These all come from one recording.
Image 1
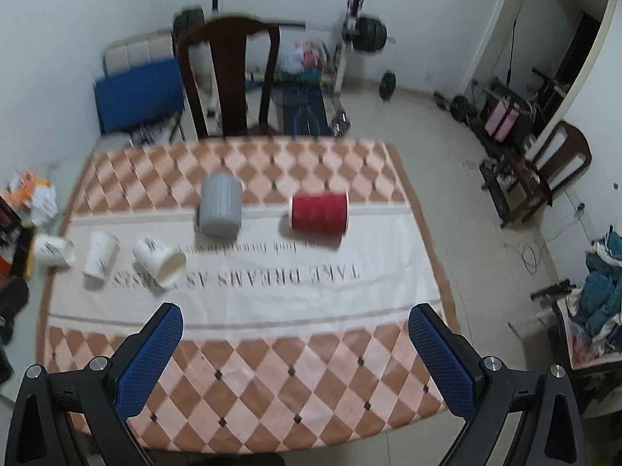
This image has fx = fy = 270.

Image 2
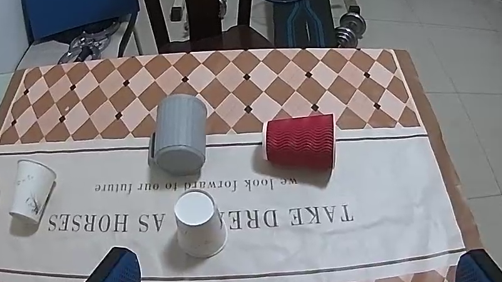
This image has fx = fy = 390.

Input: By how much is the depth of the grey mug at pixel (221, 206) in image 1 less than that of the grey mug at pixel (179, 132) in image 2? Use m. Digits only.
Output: 0.078
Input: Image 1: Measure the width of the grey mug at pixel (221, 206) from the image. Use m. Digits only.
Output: 0.078
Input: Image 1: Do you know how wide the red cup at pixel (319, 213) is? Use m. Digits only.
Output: 0.105
